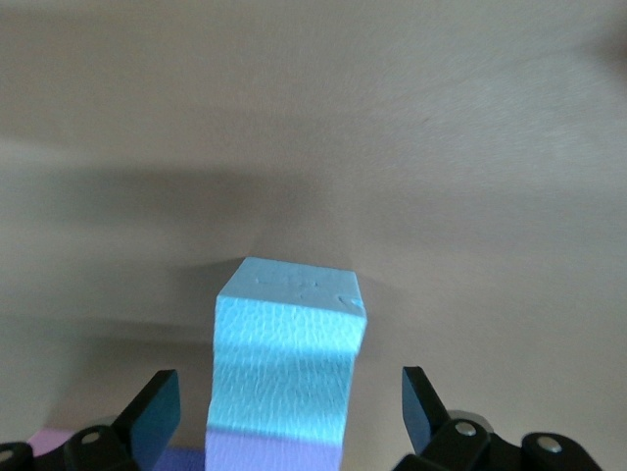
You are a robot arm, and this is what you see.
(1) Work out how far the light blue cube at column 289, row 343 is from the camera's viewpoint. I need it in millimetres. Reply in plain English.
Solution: The camera sees the light blue cube at column 289, row 343 at a depth of 148 mm.
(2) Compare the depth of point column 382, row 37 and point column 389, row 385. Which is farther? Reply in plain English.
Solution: Of the pair point column 382, row 37 and point column 389, row 385, the one farther out is point column 389, row 385.
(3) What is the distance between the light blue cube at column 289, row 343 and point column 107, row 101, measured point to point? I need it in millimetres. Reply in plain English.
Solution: The direct distance between the light blue cube at column 289, row 343 and point column 107, row 101 works out to 152 mm.
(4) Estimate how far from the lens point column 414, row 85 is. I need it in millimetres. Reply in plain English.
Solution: The camera is separated from point column 414, row 85 by 185 mm.
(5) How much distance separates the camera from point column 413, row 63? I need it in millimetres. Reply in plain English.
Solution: The camera depth at point column 413, row 63 is 183 mm.
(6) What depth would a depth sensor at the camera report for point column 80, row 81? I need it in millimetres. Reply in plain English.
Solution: Point column 80, row 81 sits 189 mm from the camera.
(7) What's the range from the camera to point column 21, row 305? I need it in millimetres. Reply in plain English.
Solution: From where the picture was taken, point column 21, row 305 is about 216 mm away.
